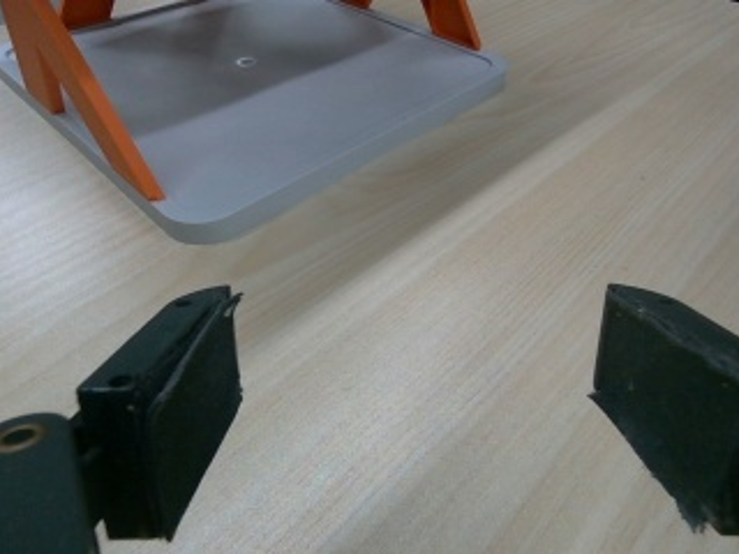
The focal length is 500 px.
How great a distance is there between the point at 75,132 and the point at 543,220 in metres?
0.239

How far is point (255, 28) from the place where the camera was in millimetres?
364

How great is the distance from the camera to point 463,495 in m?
0.142

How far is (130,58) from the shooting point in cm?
32.7

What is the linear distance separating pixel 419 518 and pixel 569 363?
0.076 metres

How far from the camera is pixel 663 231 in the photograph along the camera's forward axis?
224mm

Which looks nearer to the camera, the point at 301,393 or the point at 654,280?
the point at 301,393

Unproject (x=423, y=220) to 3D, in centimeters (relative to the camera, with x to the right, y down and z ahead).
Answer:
(2.5, -2.6, 22.8)

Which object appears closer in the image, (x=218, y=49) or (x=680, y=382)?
(x=680, y=382)

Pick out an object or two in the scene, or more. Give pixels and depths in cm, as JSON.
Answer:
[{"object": "grey base plate", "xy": [271, 114], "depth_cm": 27.8}]

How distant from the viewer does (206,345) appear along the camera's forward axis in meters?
0.082

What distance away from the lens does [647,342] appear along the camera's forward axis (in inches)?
3.26

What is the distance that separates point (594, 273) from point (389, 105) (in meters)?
0.152

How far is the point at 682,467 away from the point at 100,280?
0.200 metres

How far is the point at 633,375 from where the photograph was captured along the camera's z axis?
0.087m

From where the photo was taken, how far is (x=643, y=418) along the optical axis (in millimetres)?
85

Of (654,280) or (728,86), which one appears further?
(728,86)

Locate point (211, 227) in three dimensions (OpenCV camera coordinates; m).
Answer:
(-0.067, -0.021, 0.213)
